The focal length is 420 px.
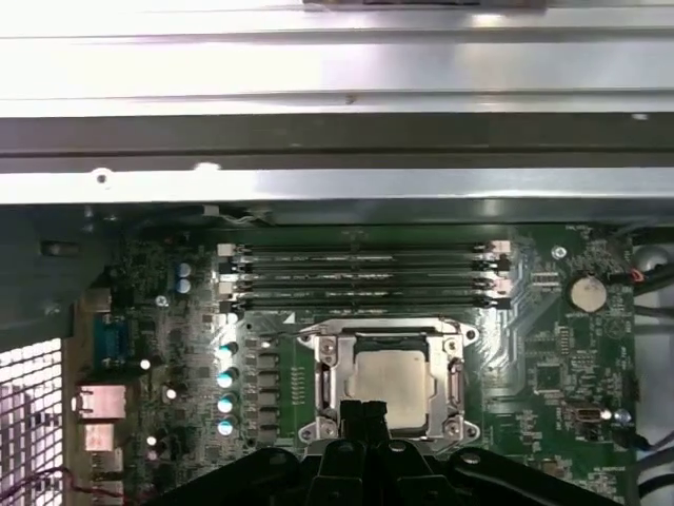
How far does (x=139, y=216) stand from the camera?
7.34 inches

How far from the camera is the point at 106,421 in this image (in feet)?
0.690

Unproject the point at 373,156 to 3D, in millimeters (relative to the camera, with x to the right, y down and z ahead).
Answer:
(8, -22, 90)

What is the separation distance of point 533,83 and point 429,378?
0.198 metres

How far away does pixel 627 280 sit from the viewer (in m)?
0.228

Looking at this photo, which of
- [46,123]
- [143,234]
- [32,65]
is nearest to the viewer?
[46,123]

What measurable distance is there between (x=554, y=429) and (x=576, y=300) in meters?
0.075

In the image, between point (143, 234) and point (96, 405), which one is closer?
point (96, 405)

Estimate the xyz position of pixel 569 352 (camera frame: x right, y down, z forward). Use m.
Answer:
(0.135, 0.055, 0.239)

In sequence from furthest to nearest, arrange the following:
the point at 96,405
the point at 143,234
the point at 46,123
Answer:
1. the point at 143,234
2. the point at 96,405
3. the point at 46,123

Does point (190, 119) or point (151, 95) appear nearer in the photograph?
point (190, 119)

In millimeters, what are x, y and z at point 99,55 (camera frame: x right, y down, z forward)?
(-150, -129, 265)

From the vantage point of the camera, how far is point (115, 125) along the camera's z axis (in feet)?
0.295

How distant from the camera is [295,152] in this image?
3.53 inches

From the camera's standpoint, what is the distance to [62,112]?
26.5cm

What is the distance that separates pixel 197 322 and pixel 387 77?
0.630 feet

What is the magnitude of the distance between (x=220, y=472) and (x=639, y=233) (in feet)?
0.893

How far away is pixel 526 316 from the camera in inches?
9.41

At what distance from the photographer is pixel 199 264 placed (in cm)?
23.8

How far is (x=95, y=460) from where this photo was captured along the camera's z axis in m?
0.221

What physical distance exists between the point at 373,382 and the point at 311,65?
0.652 ft

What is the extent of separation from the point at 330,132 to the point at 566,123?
2.01 inches
